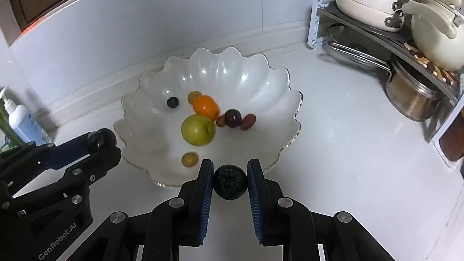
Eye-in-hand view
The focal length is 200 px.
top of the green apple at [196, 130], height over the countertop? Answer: 2.2 in.
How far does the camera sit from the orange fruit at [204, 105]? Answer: 12.2 in.
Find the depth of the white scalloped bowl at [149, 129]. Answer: 12.4 in.
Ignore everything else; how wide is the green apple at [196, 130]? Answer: 2.0 in.
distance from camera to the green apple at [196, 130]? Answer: 10.8 in.
